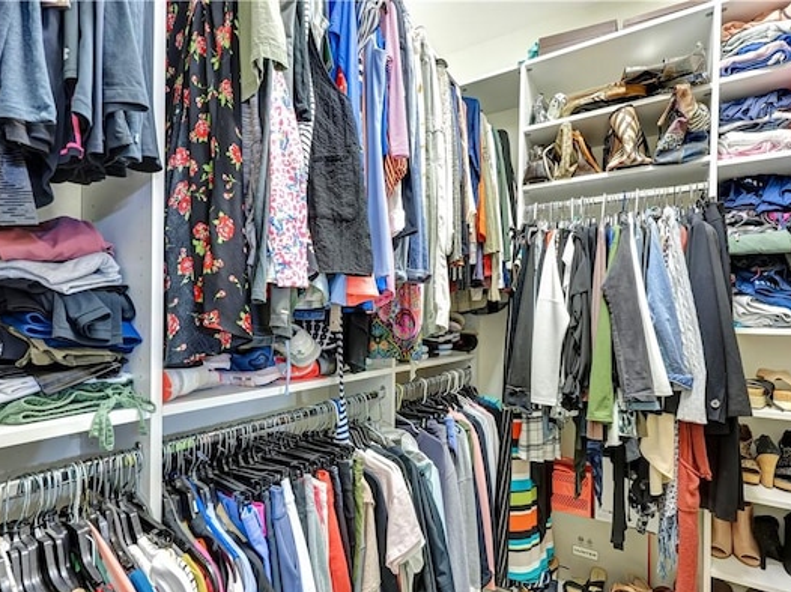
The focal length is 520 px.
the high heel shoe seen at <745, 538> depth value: 1.562m
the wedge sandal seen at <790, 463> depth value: 1.550m
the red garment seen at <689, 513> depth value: 1.511m
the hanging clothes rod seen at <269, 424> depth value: 1.287m
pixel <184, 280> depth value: 0.961m
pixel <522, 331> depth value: 1.627m
